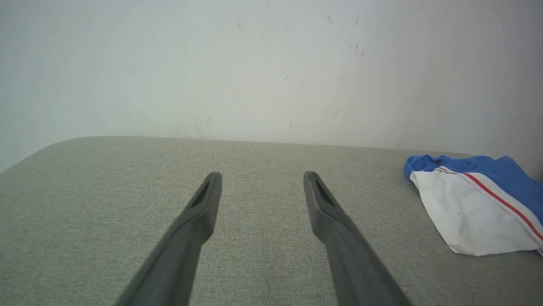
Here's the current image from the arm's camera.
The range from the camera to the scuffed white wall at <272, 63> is 20 in.
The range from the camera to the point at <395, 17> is 19 in.
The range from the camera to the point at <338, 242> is 3 in.
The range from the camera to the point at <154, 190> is 11 in.
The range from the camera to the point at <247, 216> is 10 in.
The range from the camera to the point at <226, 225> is 9 in.
